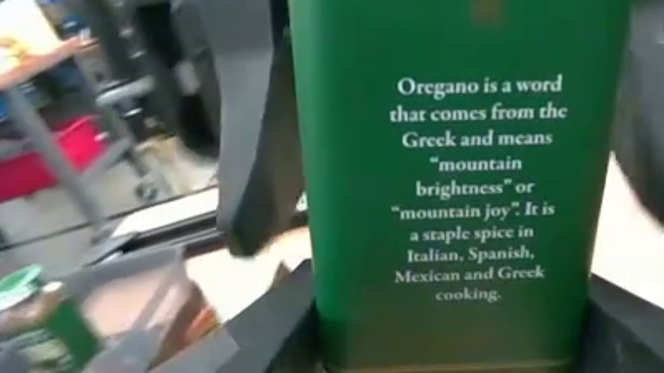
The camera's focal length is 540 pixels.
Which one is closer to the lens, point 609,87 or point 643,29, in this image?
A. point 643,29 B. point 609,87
B.
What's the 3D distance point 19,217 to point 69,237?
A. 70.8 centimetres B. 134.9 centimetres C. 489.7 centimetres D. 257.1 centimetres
A.
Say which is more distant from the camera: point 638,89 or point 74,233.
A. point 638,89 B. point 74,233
B.
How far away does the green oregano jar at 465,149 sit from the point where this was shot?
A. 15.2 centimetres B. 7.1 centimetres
B.
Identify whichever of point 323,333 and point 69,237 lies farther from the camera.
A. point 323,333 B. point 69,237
B.
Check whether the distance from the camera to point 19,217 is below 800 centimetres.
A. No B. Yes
B.
